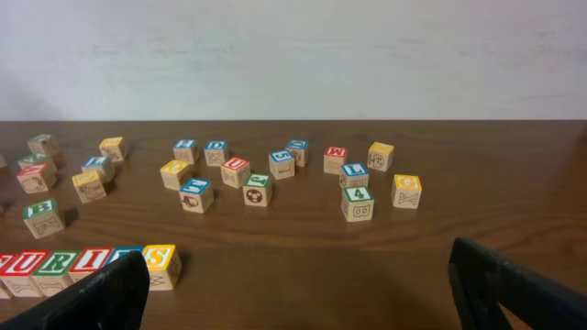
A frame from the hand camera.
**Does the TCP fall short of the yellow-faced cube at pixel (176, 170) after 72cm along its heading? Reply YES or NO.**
NO.

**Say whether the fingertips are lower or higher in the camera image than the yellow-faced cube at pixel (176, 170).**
Lower.

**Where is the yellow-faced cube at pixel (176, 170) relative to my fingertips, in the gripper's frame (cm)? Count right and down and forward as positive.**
[-16, 11, 29]

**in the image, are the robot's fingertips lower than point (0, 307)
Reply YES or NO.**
NO.

